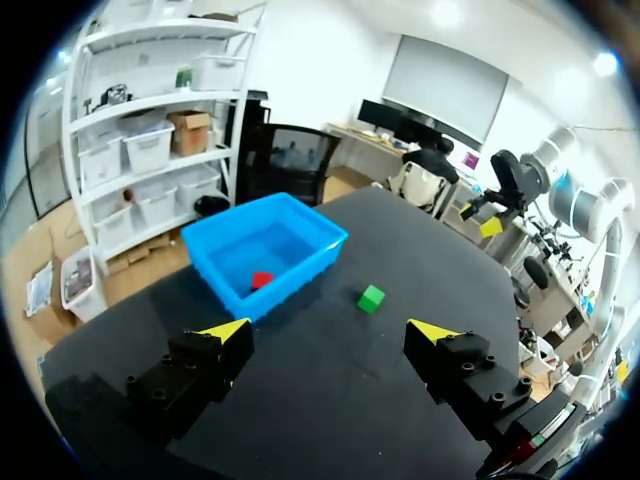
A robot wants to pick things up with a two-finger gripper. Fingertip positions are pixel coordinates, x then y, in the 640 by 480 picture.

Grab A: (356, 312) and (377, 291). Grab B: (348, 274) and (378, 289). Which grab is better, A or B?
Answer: A

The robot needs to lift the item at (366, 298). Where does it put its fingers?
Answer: [[356, 294], [381, 310]]

